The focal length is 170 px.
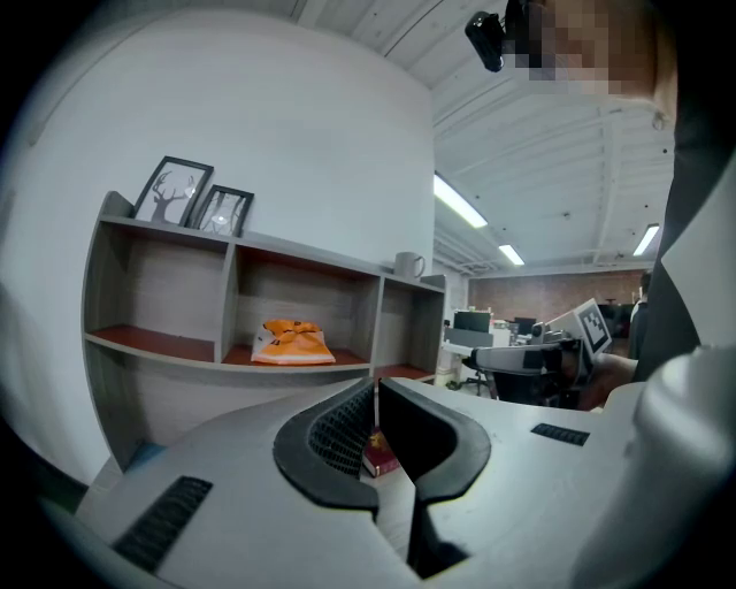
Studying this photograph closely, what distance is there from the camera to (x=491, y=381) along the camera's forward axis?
18.1 cm

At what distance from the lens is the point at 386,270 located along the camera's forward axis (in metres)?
0.573

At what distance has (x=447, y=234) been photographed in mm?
3170

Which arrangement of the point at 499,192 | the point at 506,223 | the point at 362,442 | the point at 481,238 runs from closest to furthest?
the point at 362,442 < the point at 499,192 < the point at 506,223 < the point at 481,238

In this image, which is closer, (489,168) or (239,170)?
(239,170)

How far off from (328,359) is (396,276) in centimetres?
24.6

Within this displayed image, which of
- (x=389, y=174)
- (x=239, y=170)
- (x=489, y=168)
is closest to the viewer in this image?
(x=239, y=170)

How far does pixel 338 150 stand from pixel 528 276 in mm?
5460

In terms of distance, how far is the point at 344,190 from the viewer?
0.488 meters

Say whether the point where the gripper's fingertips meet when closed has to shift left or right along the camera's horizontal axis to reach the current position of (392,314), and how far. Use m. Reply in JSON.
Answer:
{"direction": "right", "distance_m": 0.062}

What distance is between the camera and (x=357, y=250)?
0.514m

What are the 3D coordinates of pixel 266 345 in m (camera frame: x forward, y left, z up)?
(0.286, 0.195, -0.095)

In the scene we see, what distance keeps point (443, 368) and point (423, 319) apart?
278.4 centimetres

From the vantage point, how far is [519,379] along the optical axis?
16.0cm

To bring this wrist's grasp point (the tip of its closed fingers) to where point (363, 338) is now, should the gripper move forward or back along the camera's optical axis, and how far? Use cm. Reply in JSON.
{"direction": "forward", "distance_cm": 31.2}

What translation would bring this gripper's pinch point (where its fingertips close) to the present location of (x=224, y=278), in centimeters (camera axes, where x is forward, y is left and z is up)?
(12.4, 24.8, 7.9)

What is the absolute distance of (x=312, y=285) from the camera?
0.442 metres

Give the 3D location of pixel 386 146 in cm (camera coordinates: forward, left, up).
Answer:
(58.3, -6.1, 60.5)

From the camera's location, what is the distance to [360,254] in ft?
1.710

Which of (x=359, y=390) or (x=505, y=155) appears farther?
(x=505, y=155)

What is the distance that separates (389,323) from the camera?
576 millimetres

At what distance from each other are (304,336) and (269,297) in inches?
5.99

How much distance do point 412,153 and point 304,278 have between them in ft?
2.452

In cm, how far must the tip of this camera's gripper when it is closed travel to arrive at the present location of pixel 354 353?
36.0

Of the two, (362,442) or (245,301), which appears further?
(245,301)

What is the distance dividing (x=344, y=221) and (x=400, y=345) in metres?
0.456

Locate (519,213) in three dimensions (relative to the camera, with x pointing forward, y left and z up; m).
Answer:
(2.122, -2.333, 1.291)
